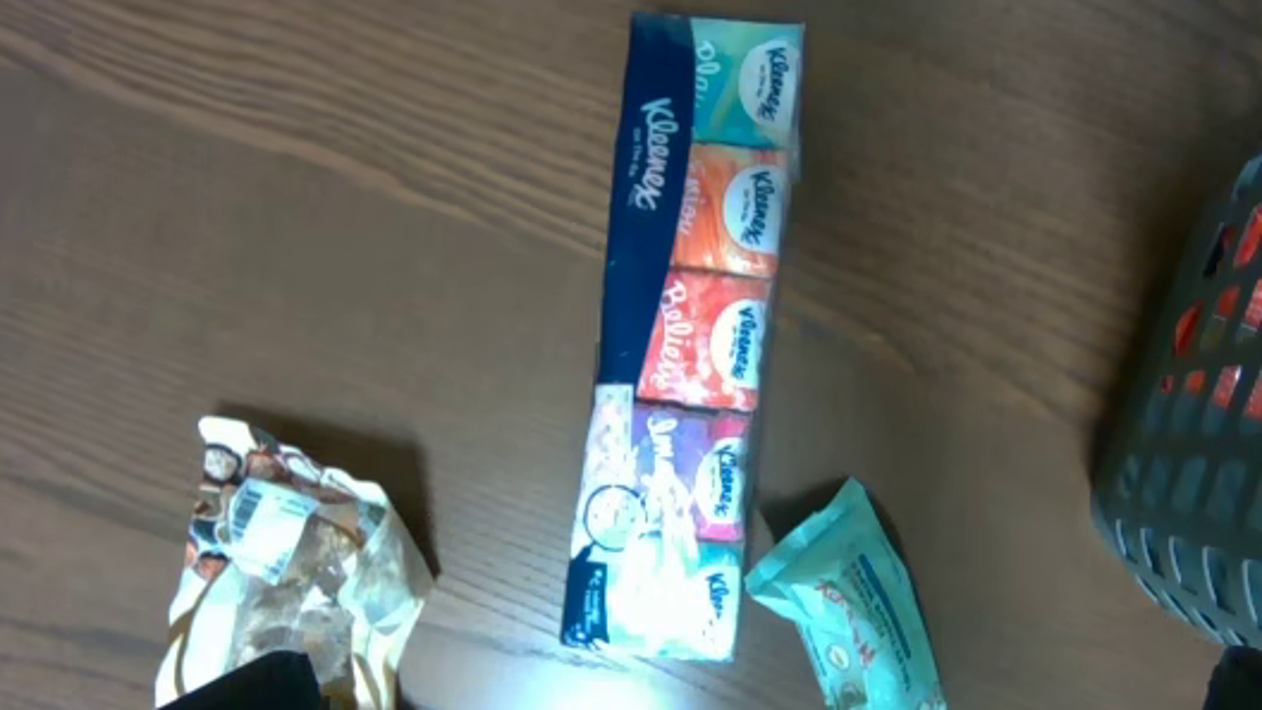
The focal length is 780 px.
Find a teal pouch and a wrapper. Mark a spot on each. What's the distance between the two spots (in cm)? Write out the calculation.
Teal pouch: at (830, 579), depth ~ 33.0 cm
Wrapper: at (304, 579), depth ~ 34.1 cm
Difference in the image plane ~ 23.0 cm
Depth difference = 34.1 - 33.0 = 1.1 cm
Distance = sqrt(difference in the image plane**2 + depth difference**2) = sqrt(23.0**2 + 1.1**2) = 23.0 cm
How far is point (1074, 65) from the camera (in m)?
0.379
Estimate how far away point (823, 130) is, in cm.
37.8
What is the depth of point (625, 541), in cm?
32.2
